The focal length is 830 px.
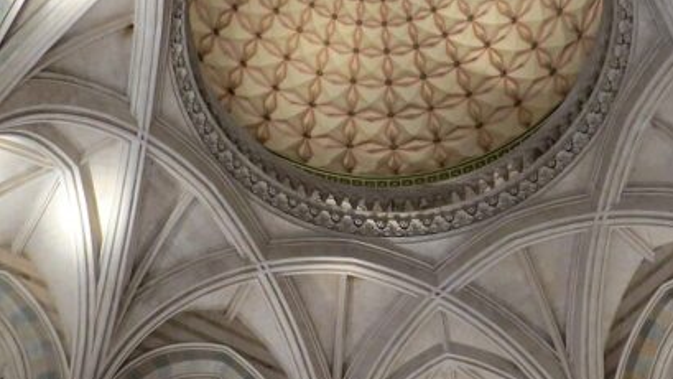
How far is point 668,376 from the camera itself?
41.7ft

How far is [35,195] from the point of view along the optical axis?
12469mm

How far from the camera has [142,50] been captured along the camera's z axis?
12.0m

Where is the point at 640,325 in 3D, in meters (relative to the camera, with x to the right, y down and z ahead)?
(4.89, 2.18, 13.17)

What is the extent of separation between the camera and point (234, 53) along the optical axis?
15.0m

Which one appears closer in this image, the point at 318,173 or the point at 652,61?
the point at 652,61

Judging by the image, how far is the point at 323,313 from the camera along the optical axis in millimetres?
14532

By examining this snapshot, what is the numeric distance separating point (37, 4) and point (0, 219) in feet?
12.0

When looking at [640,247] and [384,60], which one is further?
[384,60]

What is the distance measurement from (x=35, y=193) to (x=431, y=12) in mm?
7658

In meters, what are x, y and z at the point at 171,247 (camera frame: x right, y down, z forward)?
(-2.64, 0.94, 13.46)

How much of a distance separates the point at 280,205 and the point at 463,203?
3.11 metres

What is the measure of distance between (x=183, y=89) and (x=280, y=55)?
2907mm

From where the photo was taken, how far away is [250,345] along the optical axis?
14.5 m

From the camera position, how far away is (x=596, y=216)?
13.1 metres

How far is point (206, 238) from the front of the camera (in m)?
13.7

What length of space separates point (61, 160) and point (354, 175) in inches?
213

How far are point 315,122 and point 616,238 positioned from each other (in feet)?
18.9

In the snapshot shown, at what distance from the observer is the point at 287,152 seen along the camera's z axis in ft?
50.3

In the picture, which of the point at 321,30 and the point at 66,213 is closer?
the point at 66,213

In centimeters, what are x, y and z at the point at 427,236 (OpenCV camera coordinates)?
(155, 81, 1424)
